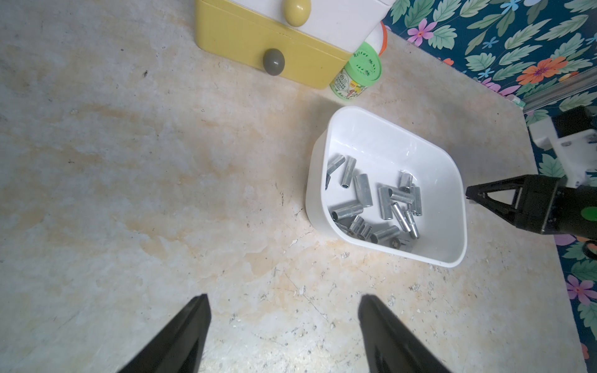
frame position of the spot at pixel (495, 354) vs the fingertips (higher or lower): lower
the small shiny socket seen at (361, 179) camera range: 0.317 m
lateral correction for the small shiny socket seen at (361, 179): right
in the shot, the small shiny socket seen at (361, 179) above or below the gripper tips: above
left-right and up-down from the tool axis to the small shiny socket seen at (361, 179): 0.108 m right and 0.045 m down
